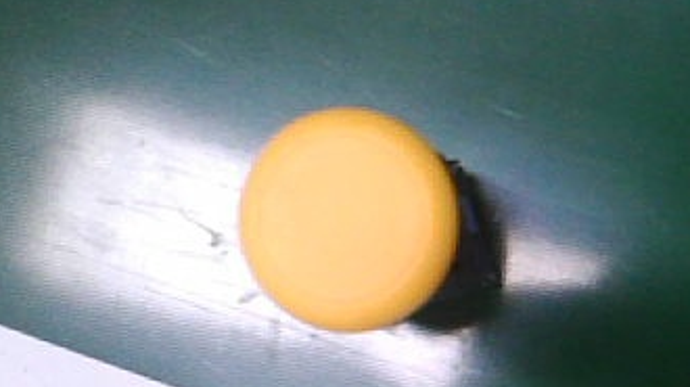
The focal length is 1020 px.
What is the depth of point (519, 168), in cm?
24.3
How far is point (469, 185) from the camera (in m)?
0.243
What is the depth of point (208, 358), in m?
0.245
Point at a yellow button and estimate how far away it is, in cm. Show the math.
Position in the image: (348, 210)
Edge pixels: (350, 107), (350, 329)
Size in pixels = 329 - 107 = 222 px
Actual size ≈ 2.8 cm
Distance from the camera = focal length × actual size / size in pixels = 1020 × 2.8 / 222 = 12.9 cm
